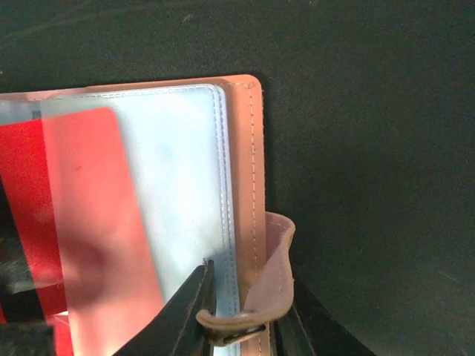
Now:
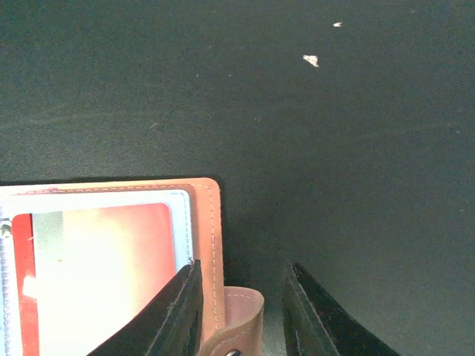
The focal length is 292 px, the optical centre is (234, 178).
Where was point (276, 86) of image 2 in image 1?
out of view
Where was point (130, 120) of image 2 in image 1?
[161, 13]
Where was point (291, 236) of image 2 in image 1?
[351, 151]
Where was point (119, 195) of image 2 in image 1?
[147, 94]
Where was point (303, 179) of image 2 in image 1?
[370, 78]
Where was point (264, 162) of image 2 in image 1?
[320, 57]
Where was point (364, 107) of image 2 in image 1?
out of view
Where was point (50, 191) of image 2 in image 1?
[80, 97]
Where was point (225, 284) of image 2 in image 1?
[265, 205]
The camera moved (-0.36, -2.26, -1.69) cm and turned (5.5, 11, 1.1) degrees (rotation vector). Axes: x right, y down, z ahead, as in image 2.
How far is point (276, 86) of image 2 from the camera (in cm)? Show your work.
In image 1: out of view, so can't triangulate
Depth by eye ~ 11.4 cm
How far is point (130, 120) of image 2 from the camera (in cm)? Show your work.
In image 1: (161, 13)
Lens distortion: small
Corrected for the turn = (161, 13) rotated by (-5.5, -11, -1.1) degrees = (100, 40)
Shift in y = 40 - 120 = -80 px
Pixels from centre = 40 - 178 = -138 px
Depth = (focal length * move down - pixels from centre * move ahead) / shift = (292 * (-2.26) - (-138) * (-1.69)) / (-80) = (-659.92 - 233.22) / (-80) = -893.14 / (-80) = 11.2 cm
